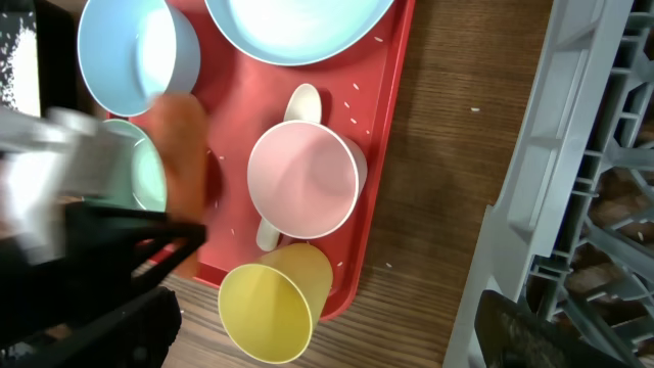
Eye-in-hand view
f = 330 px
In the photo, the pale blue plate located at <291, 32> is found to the left of the gripper.
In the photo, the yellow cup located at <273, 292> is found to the left of the gripper.
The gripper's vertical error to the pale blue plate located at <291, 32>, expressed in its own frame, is 71 millimetres up.
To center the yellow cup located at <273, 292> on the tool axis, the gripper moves 46 millimetres left and 141 millimetres down.
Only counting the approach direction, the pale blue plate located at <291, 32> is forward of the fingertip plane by 238 millimetres.
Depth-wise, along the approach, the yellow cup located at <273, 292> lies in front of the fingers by 157 millimetres.
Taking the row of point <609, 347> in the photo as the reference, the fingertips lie above it.
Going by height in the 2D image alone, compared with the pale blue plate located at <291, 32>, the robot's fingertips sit lower.
